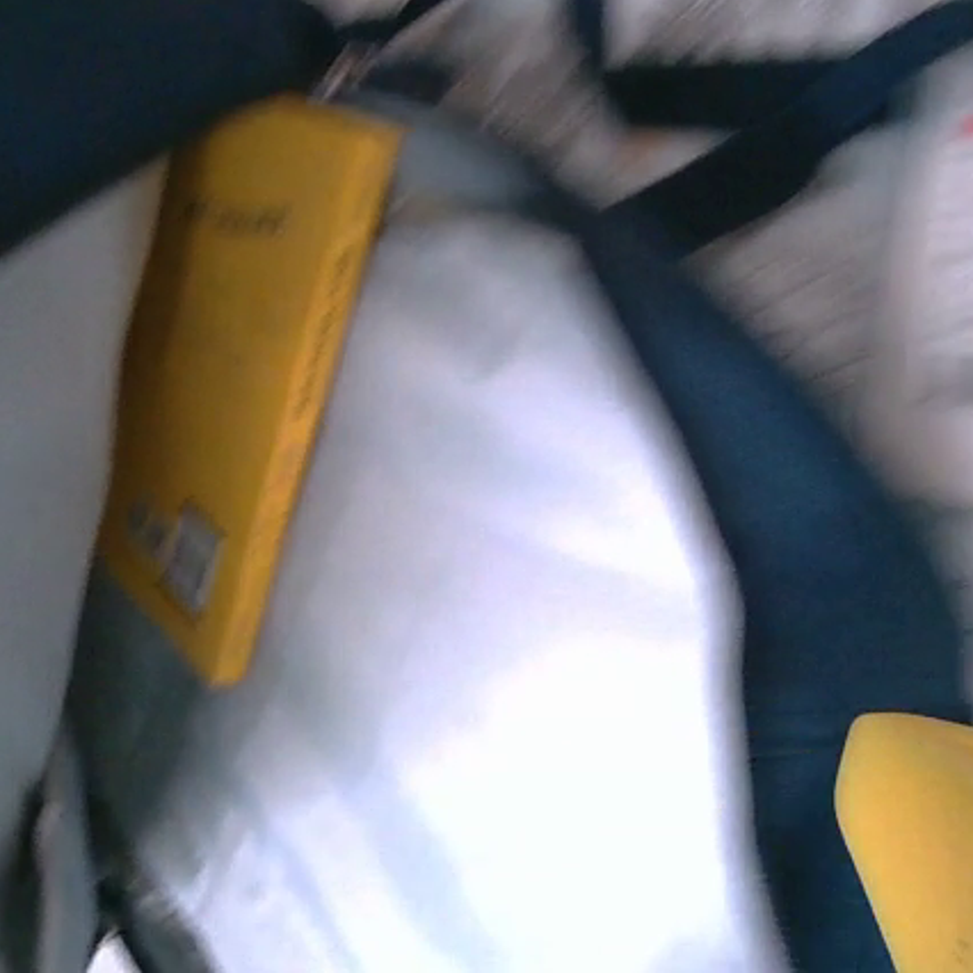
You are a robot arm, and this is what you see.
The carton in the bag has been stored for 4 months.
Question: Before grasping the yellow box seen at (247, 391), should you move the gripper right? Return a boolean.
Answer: False

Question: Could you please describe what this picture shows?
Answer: A blurry close-up shows a slim carton resting inside an open bag with a pale lining and dark edges, with straps nearby and part of a gripper at the lower right.

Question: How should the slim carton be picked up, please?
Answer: Please grip it gently by its narrow sides so that it isn't crushed.

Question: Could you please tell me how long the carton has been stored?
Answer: The carton has been stored for 4 months.

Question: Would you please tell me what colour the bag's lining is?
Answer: White or pale grey

